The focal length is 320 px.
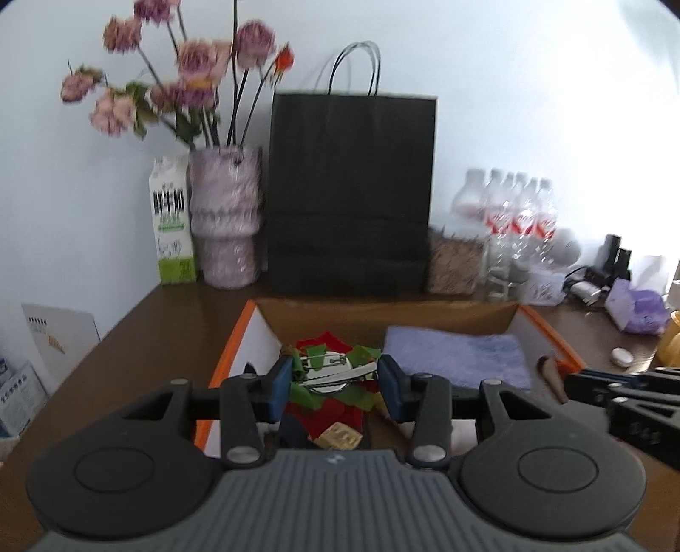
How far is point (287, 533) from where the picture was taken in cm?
3.8

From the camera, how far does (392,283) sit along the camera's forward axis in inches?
20.36

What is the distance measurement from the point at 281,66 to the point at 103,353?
1.406ft

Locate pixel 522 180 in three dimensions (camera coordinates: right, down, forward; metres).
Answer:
(0.370, -0.205, 0.528)

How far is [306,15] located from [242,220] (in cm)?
41.4

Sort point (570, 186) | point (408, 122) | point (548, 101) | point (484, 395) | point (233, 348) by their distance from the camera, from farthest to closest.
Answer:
point (570, 186) → point (548, 101) → point (408, 122) → point (233, 348) → point (484, 395)

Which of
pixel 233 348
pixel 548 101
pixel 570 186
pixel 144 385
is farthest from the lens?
pixel 570 186

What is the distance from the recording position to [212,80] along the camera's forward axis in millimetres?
329

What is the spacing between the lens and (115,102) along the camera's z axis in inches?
12.07

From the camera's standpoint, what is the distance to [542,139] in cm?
51.2

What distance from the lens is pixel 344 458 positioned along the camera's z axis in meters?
0.06

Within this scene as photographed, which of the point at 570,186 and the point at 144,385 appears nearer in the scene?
the point at 144,385

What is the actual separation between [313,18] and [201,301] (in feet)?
1.82

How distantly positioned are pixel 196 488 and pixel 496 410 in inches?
2.96

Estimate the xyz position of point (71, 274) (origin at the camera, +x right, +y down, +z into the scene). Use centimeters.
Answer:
(-73.5, -2.5, 65.2)

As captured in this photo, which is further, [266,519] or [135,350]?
[135,350]

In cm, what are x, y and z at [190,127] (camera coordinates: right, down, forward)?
(-22.9, -24.5, 41.6)

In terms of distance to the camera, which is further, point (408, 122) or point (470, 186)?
point (470, 186)

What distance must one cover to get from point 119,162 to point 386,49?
60.0 centimetres

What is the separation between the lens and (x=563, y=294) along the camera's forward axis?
0.50 m

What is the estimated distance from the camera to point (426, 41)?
0.45m

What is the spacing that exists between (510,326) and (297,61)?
558 mm

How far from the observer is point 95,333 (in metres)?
0.72
